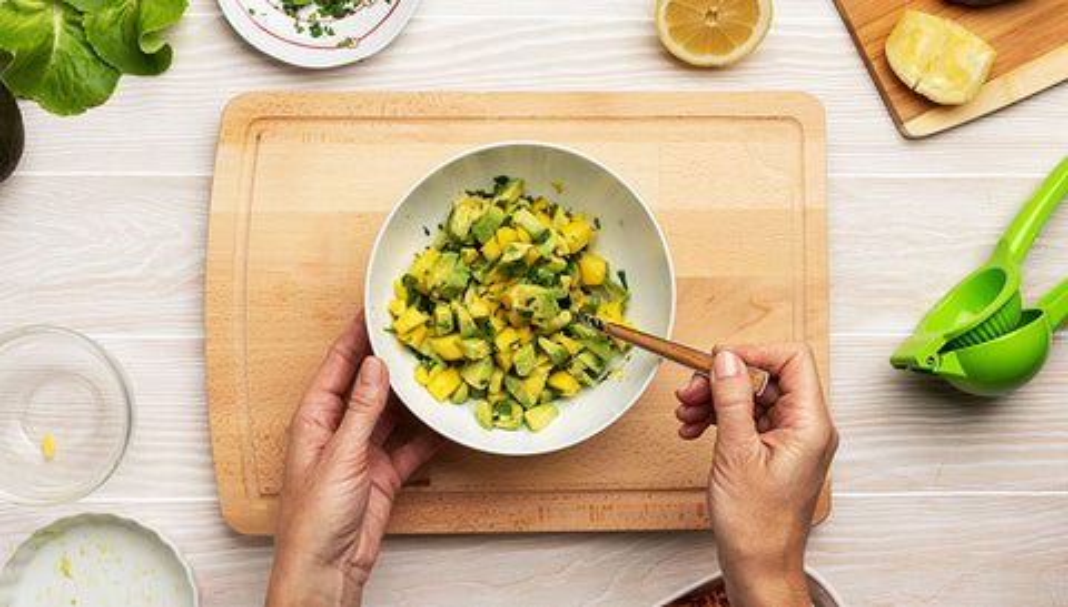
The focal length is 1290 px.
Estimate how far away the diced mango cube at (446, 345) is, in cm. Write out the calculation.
Endpoints: (430, 347), (461, 347)
Physical span ≈ 1.8 cm
Span in the image = 461 - 430 = 31 px
Depth = focal length × physical span / span in the image = 1290 × 1.8 / 31 = 74.9 cm
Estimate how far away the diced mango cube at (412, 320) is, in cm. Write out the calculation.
Endpoints: (421, 311), (399, 333)
Physical span ≈ 1.9 cm
Span in the image = √((421 - 399)² + (333 - 311)²) = 31 px
Depth = focal length × physical span / span in the image = 1290 × 1.9 / 31 = 79.1 cm
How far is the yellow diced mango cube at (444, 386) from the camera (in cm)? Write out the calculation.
Endpoints: (430, 395), (457, 370)
Physical span ≈ 2.2 cm
Span in the image = √((457 - 430)² + (395 - 370)²) = 37 px
Depth = focal length × physical span / span in the image = 1290 × 2.2 / 37 = 76.7 cm
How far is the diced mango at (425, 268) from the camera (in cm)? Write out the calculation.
Endpoints: (431, 247), (416, 288)
Physical span ≈ 2.7 cm
Span in the image = √((431 - 416)² + (288 - 247)²) = 44 px
Depth = focal length × physical span / span in the image = 1290 × 2.7 / 44 = 79.2 cm
